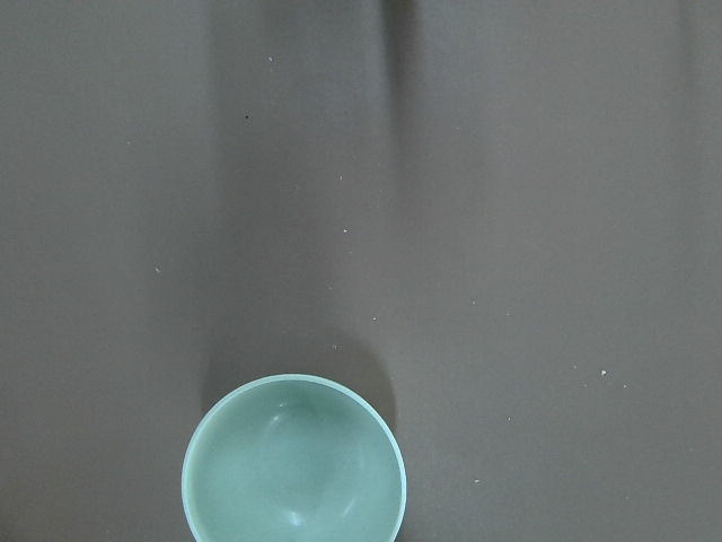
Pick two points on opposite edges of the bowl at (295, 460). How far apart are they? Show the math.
Real span ≈ 13.1 cm
Edges: (185, 458), (402, 458)
Apparent span = 402 − 185 = 217 px
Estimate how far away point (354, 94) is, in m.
0.362
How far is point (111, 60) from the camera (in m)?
0.367
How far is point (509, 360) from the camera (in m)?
0.361
